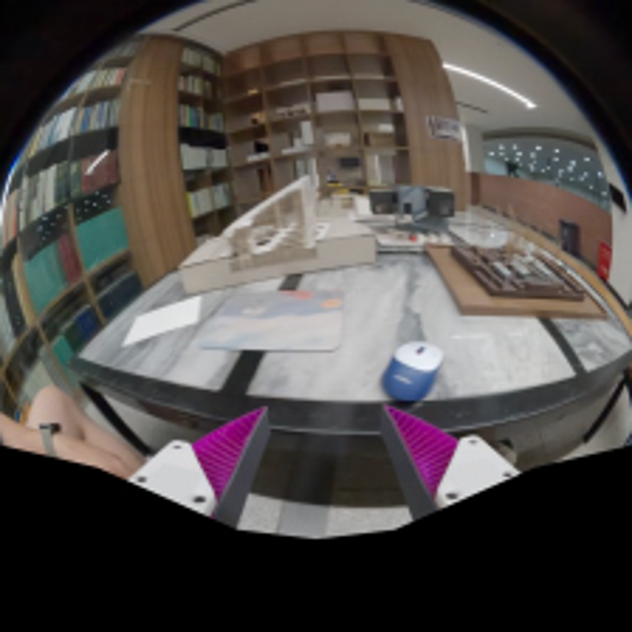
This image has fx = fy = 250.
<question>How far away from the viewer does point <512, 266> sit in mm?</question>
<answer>Roughly 477 millimeters</answer>
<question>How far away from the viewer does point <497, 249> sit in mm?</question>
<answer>Roughly 600 millimeters</answer>
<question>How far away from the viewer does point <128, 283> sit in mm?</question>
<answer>Roughly 1300 millimeters</answer>
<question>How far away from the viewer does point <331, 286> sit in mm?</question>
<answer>Roughly 563 millimeters</answer>
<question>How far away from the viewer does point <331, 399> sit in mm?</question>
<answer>Roughly 286 millimeters</answer>
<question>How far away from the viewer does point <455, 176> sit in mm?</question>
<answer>Roughly 2219 millimeters</answer>
